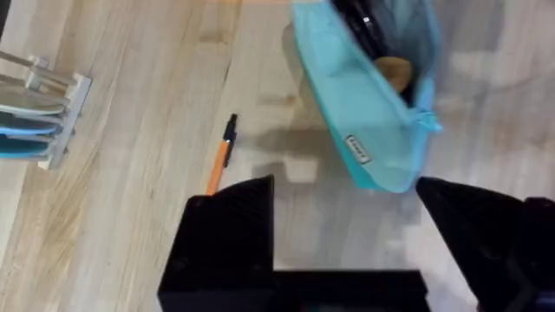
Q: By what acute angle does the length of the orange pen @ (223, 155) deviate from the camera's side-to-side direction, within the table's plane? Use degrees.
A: 73
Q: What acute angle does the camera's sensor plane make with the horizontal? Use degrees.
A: 8
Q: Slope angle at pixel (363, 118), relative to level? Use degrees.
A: 50
